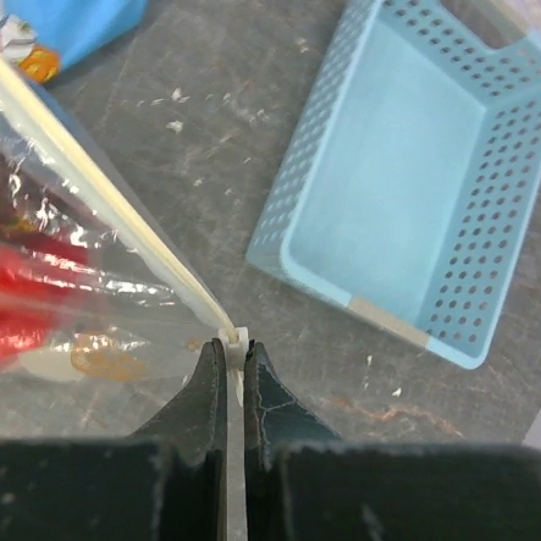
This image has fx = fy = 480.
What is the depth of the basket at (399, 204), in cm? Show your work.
Real size ≈ 21.6 cm
Opposite edges: (300, 118), (530, 211)
Size in pixels = sqrt((530 - 300)^2 + (211 - 118)^2) = 248 px
Depth = focal length * real size / size in pixels = 480 * 21.6 / 248 = 41.8 cm
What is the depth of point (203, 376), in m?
0.11
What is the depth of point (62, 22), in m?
0.33
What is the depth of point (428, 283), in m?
0.47
